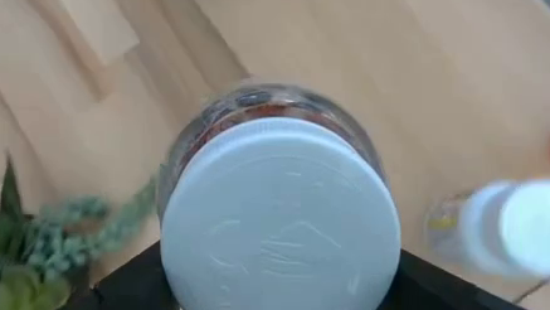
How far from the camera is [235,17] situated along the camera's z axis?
1.054ft

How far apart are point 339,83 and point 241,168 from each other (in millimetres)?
242

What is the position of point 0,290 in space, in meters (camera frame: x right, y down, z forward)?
(-0.180, 0.089, 0.247)

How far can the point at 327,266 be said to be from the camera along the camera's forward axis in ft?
0.277

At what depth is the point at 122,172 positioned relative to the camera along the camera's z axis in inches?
13.52

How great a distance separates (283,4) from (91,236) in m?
0.228

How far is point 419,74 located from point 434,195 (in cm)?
8.8

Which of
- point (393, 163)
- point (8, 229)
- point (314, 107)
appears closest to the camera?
point (314, 107)

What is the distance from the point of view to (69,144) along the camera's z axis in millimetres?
349

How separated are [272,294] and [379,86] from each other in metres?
0.247

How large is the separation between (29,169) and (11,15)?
153 mm

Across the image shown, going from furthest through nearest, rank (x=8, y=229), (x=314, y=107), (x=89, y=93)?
(x=89, y=93)
(x=8, y=229)
(x=314, y=107)

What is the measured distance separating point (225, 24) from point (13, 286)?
240 millimetres

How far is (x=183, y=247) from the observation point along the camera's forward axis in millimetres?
82

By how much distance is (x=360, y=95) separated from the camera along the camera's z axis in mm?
307

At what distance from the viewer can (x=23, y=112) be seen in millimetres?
356

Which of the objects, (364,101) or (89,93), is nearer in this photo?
(364,101)

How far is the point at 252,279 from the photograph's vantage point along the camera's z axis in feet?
0.277

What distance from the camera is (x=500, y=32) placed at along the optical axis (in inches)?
12.36

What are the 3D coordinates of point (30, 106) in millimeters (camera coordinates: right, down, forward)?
(-223, -45, 357)

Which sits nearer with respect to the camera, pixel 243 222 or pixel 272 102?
pixel 243 222

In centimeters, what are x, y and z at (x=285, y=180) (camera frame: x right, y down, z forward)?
(0.2, 0.5, 8.0)

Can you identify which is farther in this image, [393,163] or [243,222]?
[393,163]
